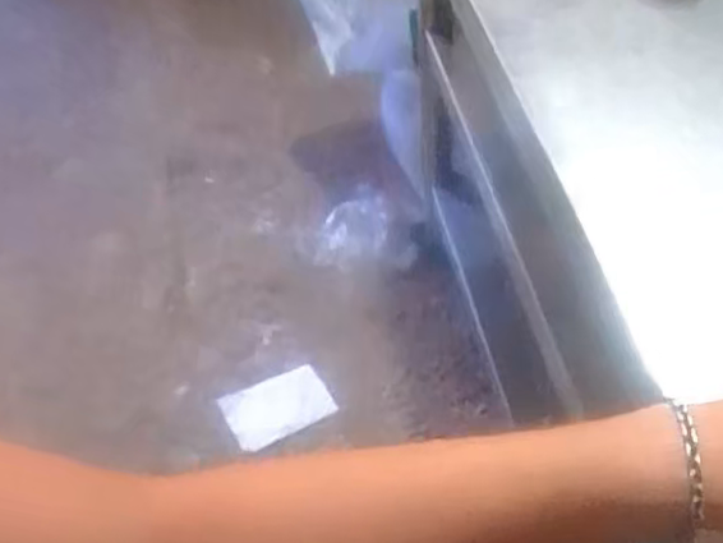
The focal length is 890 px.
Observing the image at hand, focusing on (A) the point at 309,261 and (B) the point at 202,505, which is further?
(A) the point at 309,261

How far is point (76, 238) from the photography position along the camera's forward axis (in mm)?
1682

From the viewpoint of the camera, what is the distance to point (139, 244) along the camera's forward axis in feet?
5.401

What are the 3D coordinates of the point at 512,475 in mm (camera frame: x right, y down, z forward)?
(64, 86, 363)

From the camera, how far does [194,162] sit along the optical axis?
1.737 metres

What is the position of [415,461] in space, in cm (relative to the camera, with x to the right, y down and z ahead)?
(2.5, 8.3, 38.6)

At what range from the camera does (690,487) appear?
314mm

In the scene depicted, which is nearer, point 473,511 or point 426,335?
point 473,511

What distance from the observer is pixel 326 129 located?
5.518ft

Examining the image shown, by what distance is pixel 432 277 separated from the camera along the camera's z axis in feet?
4.908

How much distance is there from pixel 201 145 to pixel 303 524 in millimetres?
1451

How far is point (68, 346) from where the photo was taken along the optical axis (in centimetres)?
140.4

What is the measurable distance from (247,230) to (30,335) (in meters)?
0.400

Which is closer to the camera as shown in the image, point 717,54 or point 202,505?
point 202,505

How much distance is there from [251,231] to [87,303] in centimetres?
30.5

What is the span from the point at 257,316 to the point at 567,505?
3.707 feet

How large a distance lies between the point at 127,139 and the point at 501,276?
0.805 meters

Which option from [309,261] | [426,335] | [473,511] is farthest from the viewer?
[309,261]

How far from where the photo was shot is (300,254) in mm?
1572

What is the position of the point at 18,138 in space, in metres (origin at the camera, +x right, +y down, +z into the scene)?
(-0.641, -0.251, 1.853)

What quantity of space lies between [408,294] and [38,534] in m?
1.073

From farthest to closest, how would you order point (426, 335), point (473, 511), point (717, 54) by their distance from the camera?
point (426, 335)
point (717, 54)
point (473, 511)

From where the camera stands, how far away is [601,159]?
784mm
